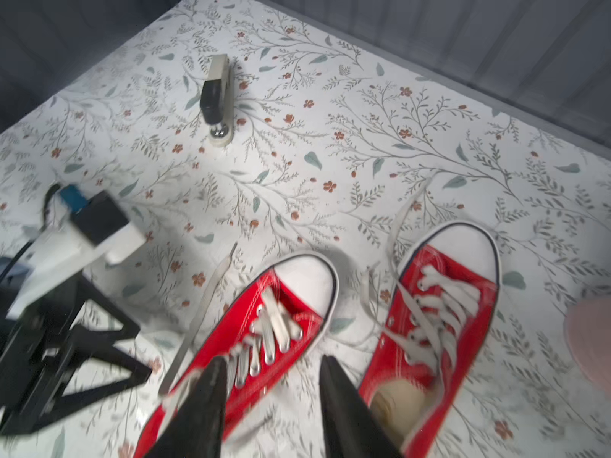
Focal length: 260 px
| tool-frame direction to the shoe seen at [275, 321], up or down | down |
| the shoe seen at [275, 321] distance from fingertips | 14.1 centimeters |
